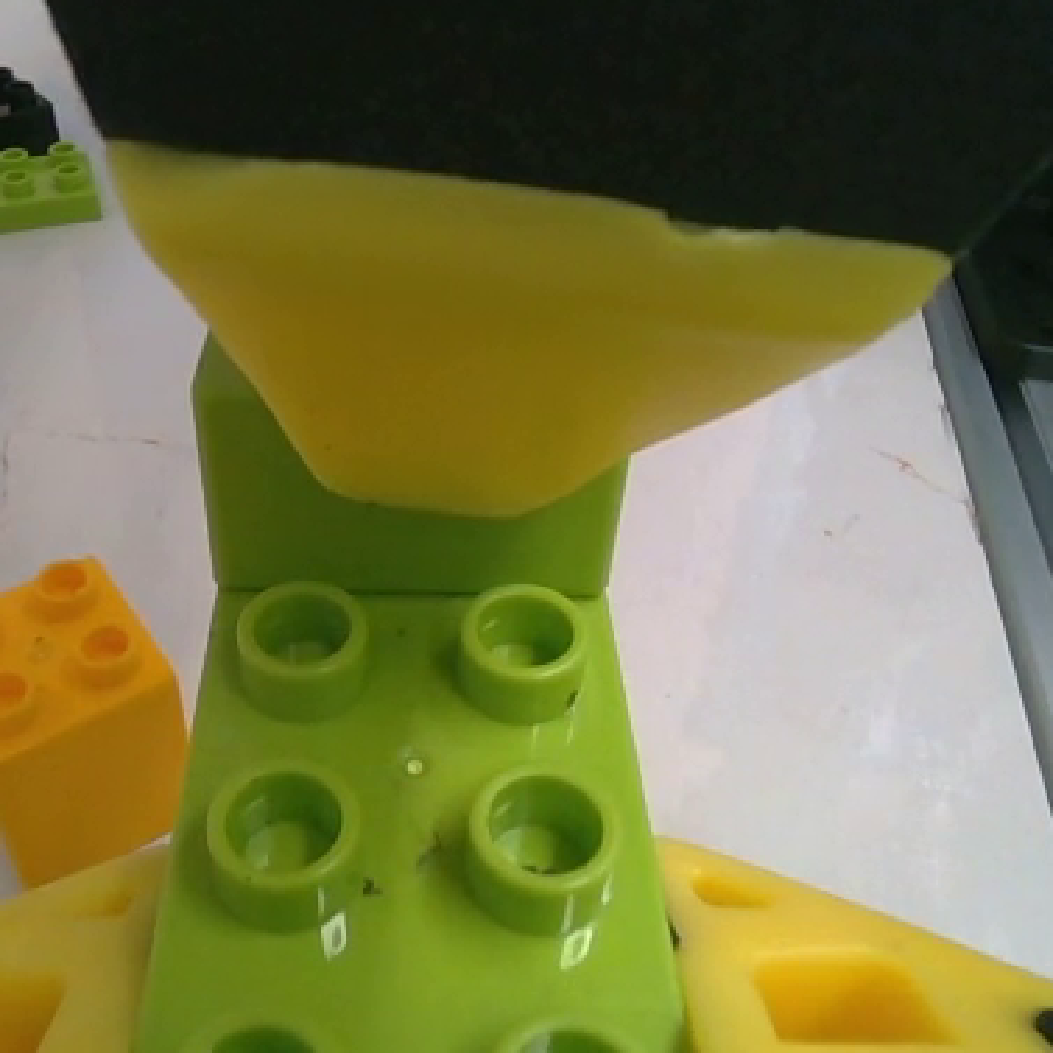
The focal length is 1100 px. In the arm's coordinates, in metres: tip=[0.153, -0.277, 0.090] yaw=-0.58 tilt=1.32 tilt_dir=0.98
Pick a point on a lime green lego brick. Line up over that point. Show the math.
Lime green lego brick: pixel (411, 965)
Going straight down, the gripper lands at: (416, 904)
Gap right in the image: about 0.000 m
Gap up in the image: about -0.018 m
Image right, in the arm's axes = (cos(yaw), sin(yaw)) = (cos(-0.58), sin(-0.58)) = (0.836, -0.548)
Image up, in the arm's axes = (-sin(yaw), cos(yaw)) = (0.548, 0.836)
Move = gap right * image right + gap up * image up = 0.000 * (0.836, -0.548) + (-0.018) * (0.548, 0.836) = (-0.010, -0.015) m
Target = tip + move = (0.153, -0.277) + (-0.010, -0.015) = (0.143, -0.292) m
Distance to move = sqrt((-0.010)^2 + (-0.015)^2) = 0.018 m
Lined up to begin with (within 0.02 m)? 0.018 < 0.02, so yes
